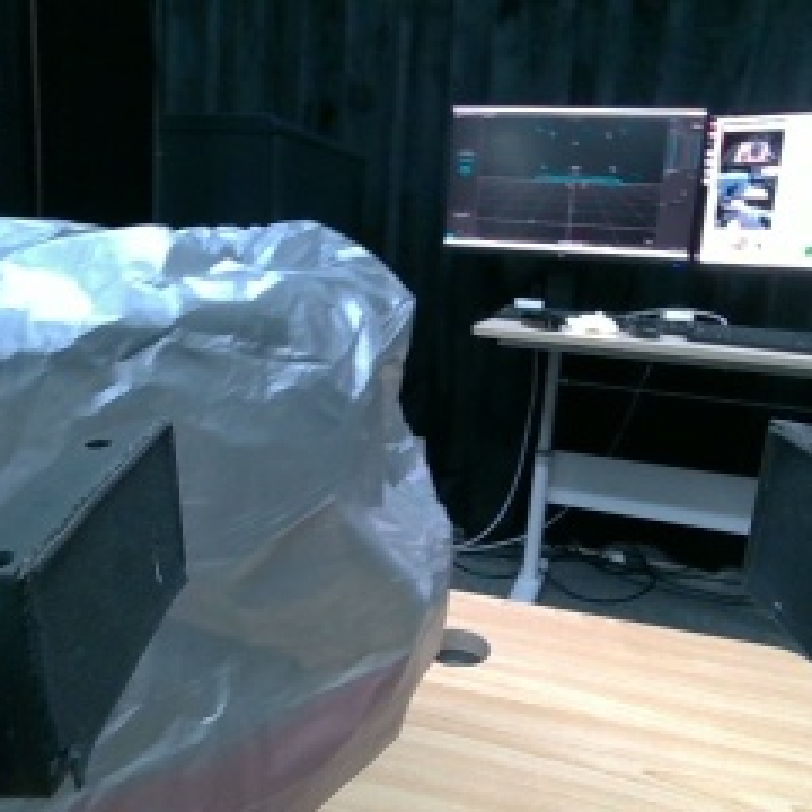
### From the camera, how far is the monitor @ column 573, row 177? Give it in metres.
1.773

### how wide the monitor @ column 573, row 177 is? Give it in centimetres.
33.2

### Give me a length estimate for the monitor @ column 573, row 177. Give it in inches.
23.4

